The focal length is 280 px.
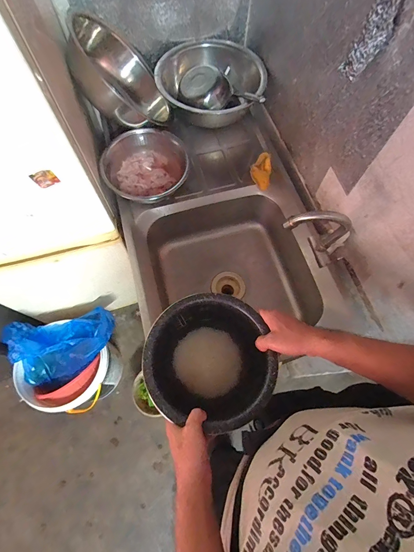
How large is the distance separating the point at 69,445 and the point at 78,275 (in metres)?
0.770

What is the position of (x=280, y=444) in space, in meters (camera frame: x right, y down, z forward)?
(0.093, 0.215, 0.354)

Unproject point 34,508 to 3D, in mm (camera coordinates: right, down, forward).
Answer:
(-736, 989, 1182)

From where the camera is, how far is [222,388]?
56.2cm

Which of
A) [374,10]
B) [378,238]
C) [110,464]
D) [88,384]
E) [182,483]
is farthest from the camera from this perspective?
[110,464]

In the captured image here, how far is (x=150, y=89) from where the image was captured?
933 mm

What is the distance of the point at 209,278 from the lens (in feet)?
3.071

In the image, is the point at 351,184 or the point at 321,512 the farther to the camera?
the point at 351,184

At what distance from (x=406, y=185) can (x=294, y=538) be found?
0.545 meters

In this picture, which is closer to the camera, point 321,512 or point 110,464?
point 321,512

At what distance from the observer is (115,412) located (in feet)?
4.244

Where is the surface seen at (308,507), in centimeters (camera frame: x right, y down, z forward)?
(9.0, 20.7, 24.8)

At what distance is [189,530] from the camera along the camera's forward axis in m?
0.346

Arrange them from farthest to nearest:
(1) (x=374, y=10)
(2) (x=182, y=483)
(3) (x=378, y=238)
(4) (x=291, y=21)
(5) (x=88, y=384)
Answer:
1. (5) (x=88, y=384)
2. (4) (x=291, y=21)
3. (3) (x=378, y=238)
4. (1) (x=374, y=10)
5. (2) (x=182, y=483)

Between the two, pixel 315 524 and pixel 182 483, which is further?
pixel 182 483

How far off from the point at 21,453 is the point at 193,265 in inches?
46.26

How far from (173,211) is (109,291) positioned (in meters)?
0.576

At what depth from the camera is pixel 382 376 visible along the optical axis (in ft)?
1.281

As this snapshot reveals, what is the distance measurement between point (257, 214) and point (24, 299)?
0.982m

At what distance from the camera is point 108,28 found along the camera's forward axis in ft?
2.745

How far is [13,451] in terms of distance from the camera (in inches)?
48.76

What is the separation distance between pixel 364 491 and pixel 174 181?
75.9 cm

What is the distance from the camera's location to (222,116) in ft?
2.961
